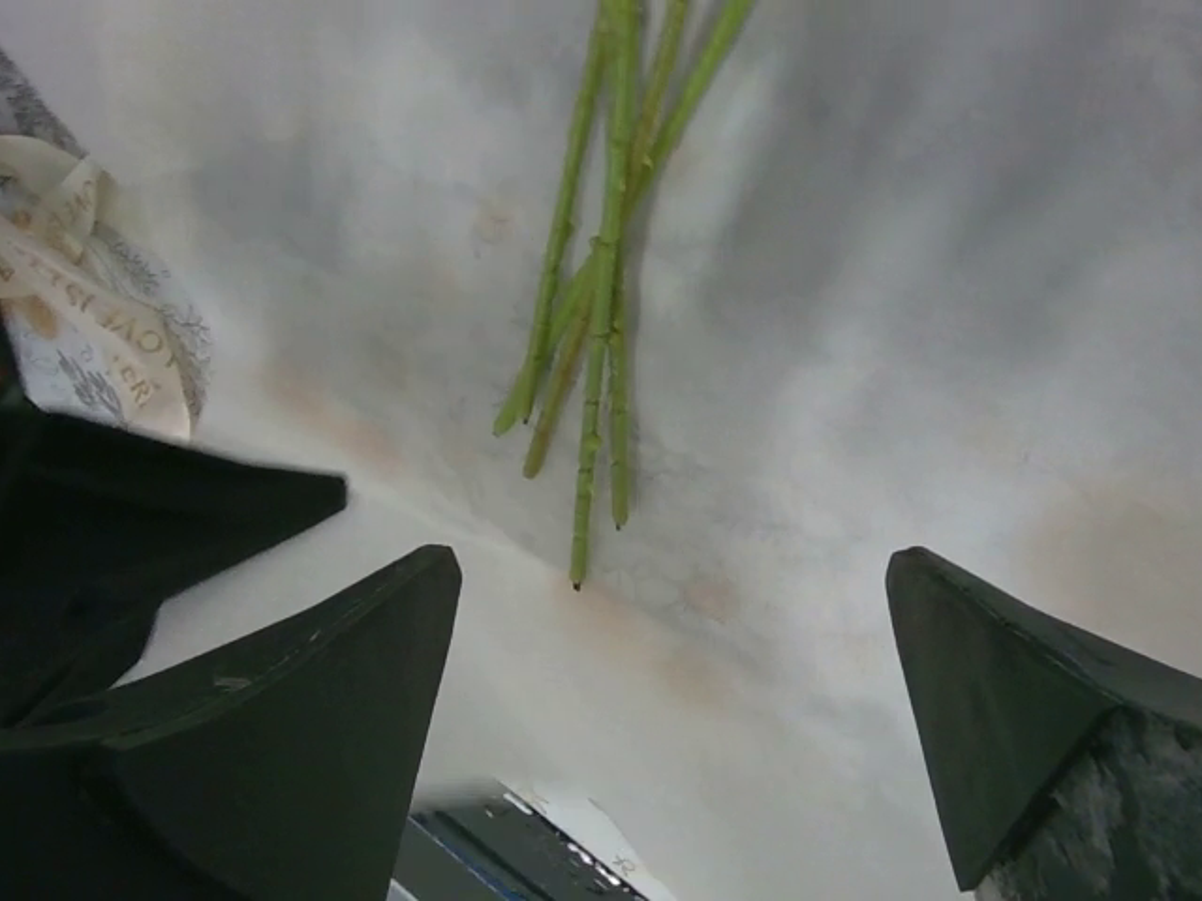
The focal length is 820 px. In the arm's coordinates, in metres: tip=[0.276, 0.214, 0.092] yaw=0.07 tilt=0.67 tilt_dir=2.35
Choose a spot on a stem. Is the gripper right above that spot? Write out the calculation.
Stem: pixel (588, 430)
Spot straight below the gripper: (822, 417)
Offset right in the image ≈ -0.075 m
Offset up in the image ≈ -0.015 m
Image right, in the arm's axes = (cos(yaw), sin(yaw)) = (cos(0.07), sin(0.07)) = (0.998, 0.070)
Image up, in the arm's axes = (-sin(yaw), cos(yaw)) = (-0.070, 0.998)
Move = offset right × image right + offset up × image up = -0.075 × (0.998, 0.070) + (-0.015) × (-0.070, 0.998) = (-0.074, -0.020) m
New position = tip + move = (0.276, 0.214) + (-0.074, -0.020) = (0.202, 0.194) m
Distance to move = √((-0.074)² + (-0.020)²) = 0.077 m
Lined up (within 0.02 m)? 0.077 ≥ 0.02, so no
